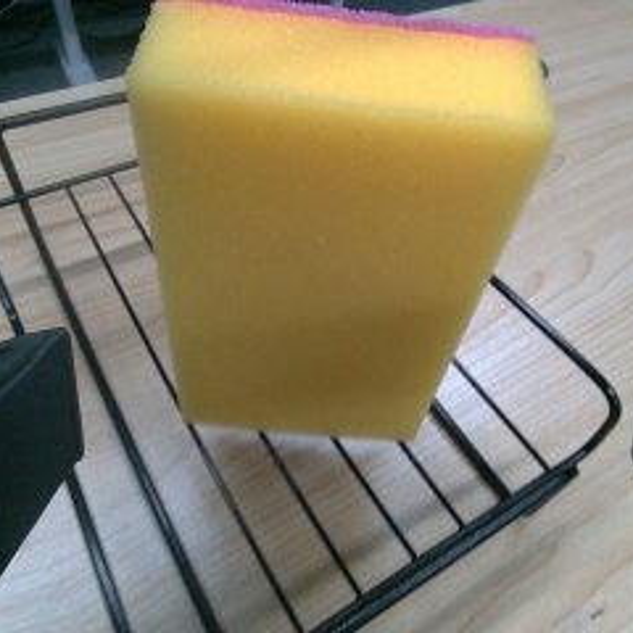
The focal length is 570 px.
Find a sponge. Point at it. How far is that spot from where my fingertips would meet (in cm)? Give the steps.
Where the fingertips would meet: pixel (350, 349), depth ~ 11.2 cm
Sponge: pixel (338, 225), depth ~ 10.6 cm
Forward = object depth - fingertip depth = 10.6 - 11.2 = -0.6 cm
Right of the fingertips ~ -0.3 cm
Down from the fingertips ~ -2.3 cm
Total distance = sqrt(forward**2 + right**2 + down**2) = sqrt((-0.6)**2 + (-0.3)**2 + (-2.3)**2) = 2.4 cm
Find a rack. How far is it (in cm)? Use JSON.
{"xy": [531, 486], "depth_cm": 15.6}
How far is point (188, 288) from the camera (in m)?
0.120
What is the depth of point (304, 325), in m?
0.128
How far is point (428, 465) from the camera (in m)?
0.206
